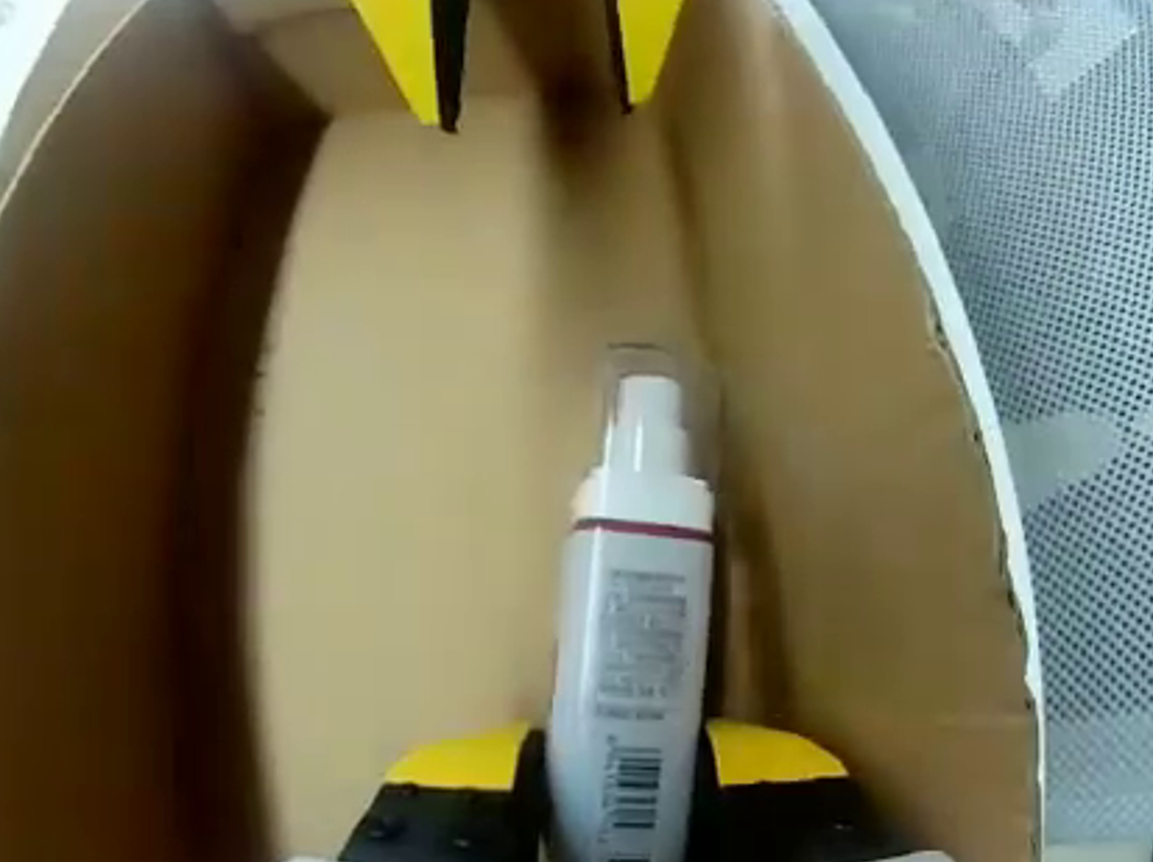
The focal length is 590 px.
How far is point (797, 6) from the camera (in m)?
0.23
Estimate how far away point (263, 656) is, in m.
0.12
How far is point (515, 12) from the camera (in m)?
0.15
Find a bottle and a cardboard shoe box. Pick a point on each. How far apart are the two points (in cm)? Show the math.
Bottle: at (626, 723), depth ≈ 9.7 cm
Cardboard shoe box: at (247, 417), depth ≈ 13.7 cm
Offset across the image ≈ 11.8 cm
Depth offset = 13.7 - 9.7 = 4.0 cm
Total distance = √(offset across the image² + depth offset²) = √(11.8² + 4.0²) = 12.5 cm
